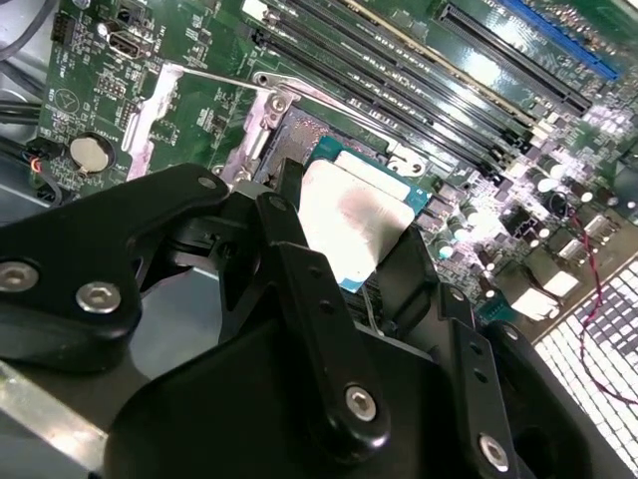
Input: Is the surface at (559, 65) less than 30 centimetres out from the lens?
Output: yes
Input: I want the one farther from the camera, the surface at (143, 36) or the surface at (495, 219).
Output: the surface at (495, 219)
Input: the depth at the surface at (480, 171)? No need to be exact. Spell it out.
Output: twenty-one centimetres
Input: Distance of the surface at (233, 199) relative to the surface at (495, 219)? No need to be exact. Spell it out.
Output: eighteen centimetres
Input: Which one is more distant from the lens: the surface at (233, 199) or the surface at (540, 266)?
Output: the surface at (540, 266)
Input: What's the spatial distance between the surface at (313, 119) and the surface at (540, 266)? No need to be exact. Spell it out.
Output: sixteen centimetres
